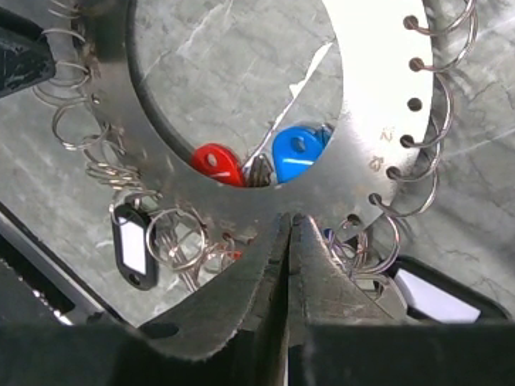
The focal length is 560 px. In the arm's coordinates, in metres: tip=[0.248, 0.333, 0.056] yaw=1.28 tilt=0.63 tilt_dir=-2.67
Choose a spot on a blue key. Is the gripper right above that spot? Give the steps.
Blue key: at (297, 146)
Spot straight below the gripper: (349, 169)
Error right in the image ≈ -0.019 m
Error up in the image ≈ 0.005 m
Image right, in the arm's axes = (cos(yaw), sin(yaw)) = (cos(1.28), sin(1.28)) = (0.287, 0.958)
Image up, in the arm's axes = (-sin(yaw), cos(yaw)) = (-0.958, 0.287)
Move = error right · image right + error up · image up = -0.019 · (0.287, 0.958) + 0.005 · (-0.958, 0.287) = (-0.010, -0.017) m
New position = tip + move = (0.248, 0.333) + (-0.010, -0.017) = (0.238, 0.316) m
Distance to move = √((-0.010)² + (-0.017)²) = 0.01972 m
Lined up (within 0.02 m)? 0.01972 < 0.02, so yes
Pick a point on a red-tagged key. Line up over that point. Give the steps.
Red-tagged key: at (216, 161)
Spot straight below the gripper: (349, 169)
Error right in the image ≈ -0.054 m
Error up in the image ≈ -0.009 m
Image right, in the arm's axes = (cos(yaw), sin(yaw)) = (cos(1.28), sin(1.28)) = (0.287, 0.958)
Image up, in the arm's axes = (-sin(yaw), cos(yaw)) = (-0.958, 0.287)
Move = error right · image right + error up · image up = -0.054 · (0.287, 0.958) + (-0.009) · (-0.958, 0.287) = (-0.007, -0.054) m
New position = tip + move = (0.248, 0.333) + (-0.007, -0.054) = (0.241, 0.279) m
Distance to move = √((-0.007)² + (-0.054)²) = 0.054 m
Already lined up (within 0.02 m)? 0.054 ≥ 0.02, so no
